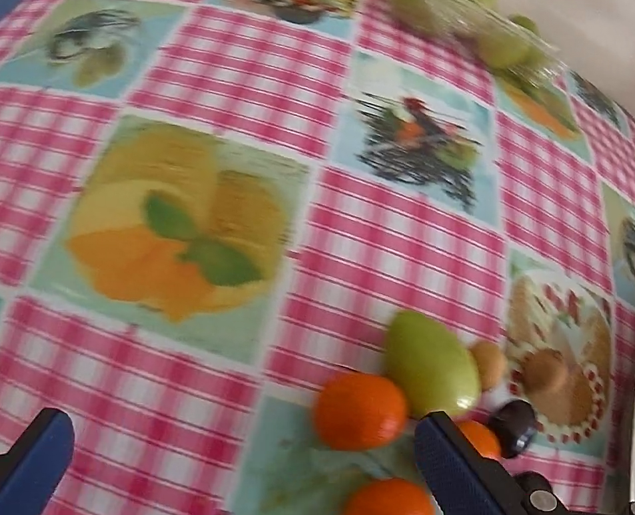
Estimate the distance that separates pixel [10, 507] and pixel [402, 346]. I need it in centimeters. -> 14.9
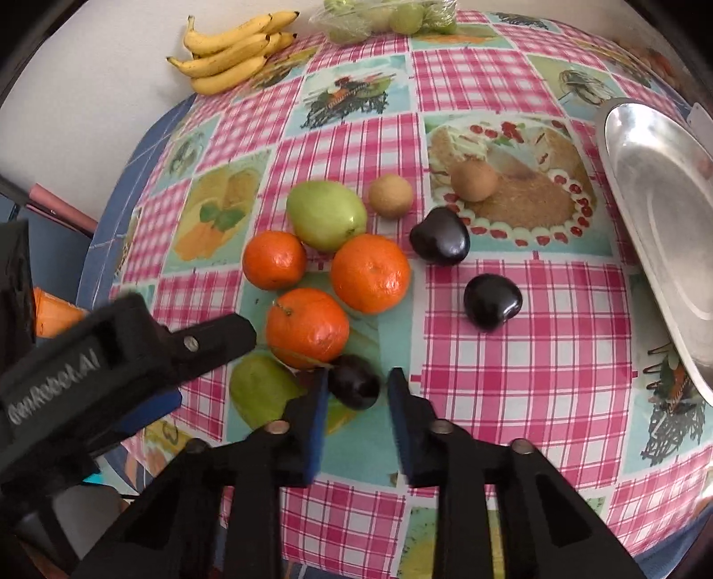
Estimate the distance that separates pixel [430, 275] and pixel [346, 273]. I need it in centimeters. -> 4.7
